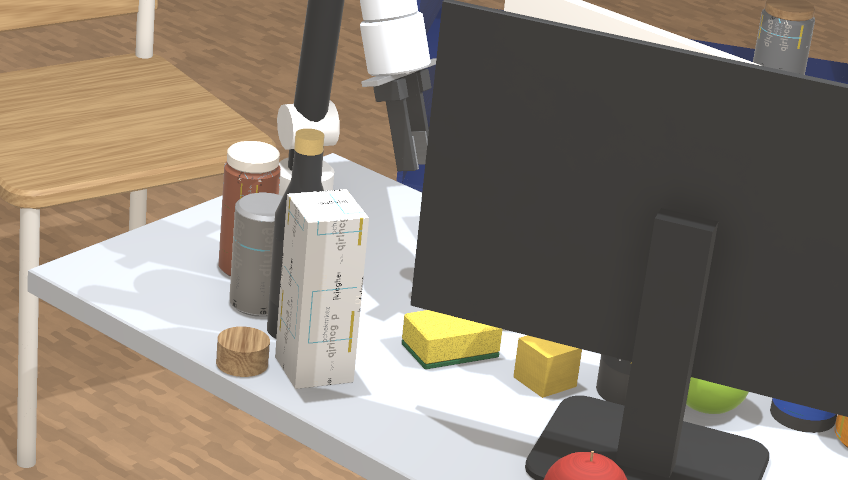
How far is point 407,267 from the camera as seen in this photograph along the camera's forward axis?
243.1cm

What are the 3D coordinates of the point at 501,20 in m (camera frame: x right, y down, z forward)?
(0.072, -0.204, 1.957)

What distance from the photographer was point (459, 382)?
86.90 inches

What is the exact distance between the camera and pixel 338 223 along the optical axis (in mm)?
2091

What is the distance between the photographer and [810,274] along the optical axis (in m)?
1.954

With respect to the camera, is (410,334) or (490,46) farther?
(410,334)

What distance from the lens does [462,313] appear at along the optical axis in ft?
6.880

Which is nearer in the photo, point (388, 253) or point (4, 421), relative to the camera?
point (388, 253)

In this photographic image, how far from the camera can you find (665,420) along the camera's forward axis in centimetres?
203.6

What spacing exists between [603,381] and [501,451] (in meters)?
0.165

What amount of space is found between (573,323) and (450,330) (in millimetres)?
206

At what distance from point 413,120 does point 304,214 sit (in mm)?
225

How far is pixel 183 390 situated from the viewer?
133.97 inches

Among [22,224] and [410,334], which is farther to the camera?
[22,224]

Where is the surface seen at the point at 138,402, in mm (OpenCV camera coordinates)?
(-455, 259, 3357)

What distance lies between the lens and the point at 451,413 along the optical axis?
215.0cm

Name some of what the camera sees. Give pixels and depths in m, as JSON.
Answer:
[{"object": "cylinder", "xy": [242, 351], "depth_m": 2.163}, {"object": "sponge", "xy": [448, 339], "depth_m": 2.219}]

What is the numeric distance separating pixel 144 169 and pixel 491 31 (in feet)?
3.906
